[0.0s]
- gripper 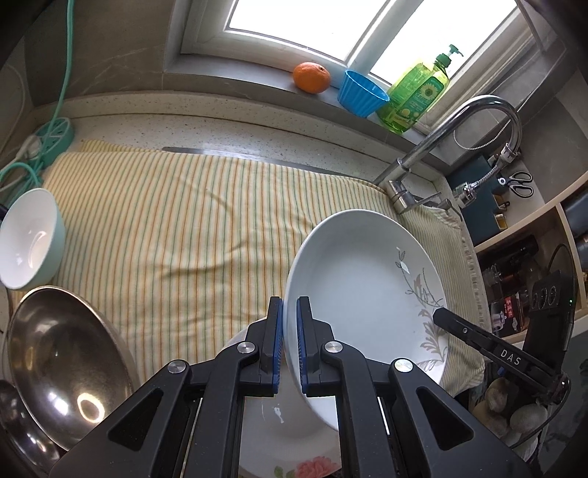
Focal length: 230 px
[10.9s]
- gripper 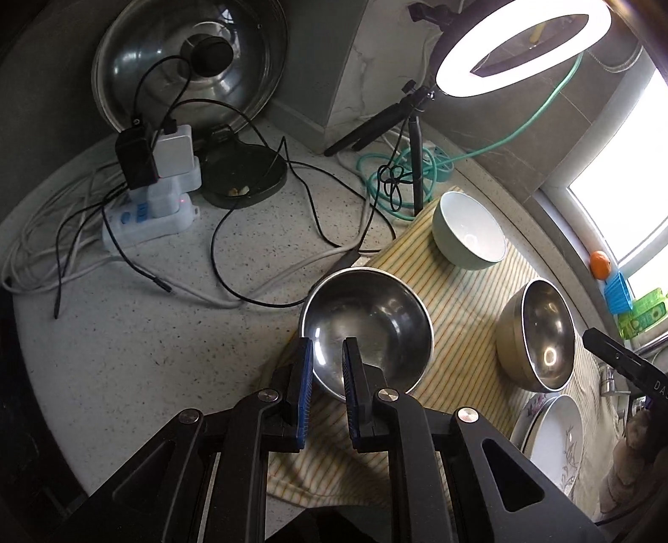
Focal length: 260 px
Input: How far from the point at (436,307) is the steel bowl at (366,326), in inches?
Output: 4.4 inches
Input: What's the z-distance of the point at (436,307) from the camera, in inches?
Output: 11.2 inches
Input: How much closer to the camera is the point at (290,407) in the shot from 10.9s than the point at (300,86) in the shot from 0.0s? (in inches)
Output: 11.0 inches
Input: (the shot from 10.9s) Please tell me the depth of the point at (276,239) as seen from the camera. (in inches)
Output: 12.1 inches
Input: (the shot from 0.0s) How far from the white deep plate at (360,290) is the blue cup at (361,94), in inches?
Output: 15.0 inches
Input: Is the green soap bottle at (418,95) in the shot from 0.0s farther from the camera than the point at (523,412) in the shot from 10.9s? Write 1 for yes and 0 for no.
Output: 1
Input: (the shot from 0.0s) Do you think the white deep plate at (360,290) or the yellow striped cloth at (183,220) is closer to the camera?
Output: the white deep plate
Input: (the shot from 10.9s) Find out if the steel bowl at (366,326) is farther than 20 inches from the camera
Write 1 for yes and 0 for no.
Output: 0
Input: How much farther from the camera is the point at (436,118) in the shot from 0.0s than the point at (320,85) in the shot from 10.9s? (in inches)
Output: 8.5 inches
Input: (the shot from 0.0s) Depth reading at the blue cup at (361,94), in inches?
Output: 13.8 inches
